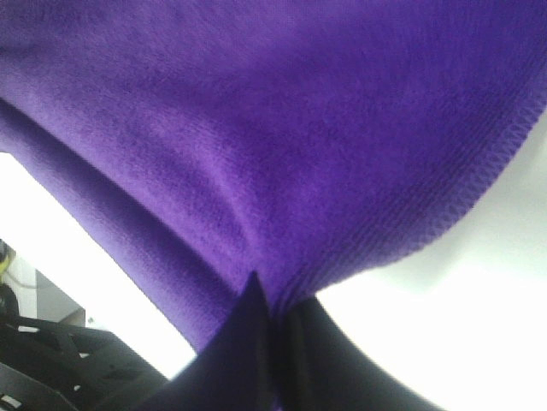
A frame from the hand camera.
The camera sees pixel (449,249) at a depth of 0.153 meters.
Between pixel (254,350) and pixel (424,304), the one more in the foreground is pixel (254,350).
Seen from the camera, pixel (534,355) lies at a depth of 0.149 meters.
From where the picture was taken, pixel (300,372) is about 0.071 meters away.
From the viewpoint of this photo, pixel (184,395) is 0.064 meters away.
Taking depth into account, pixel (300,372) and pixel (184,395) are 0.019 meters apart.
The depth at pixel (427,268) is 0.159 meters.
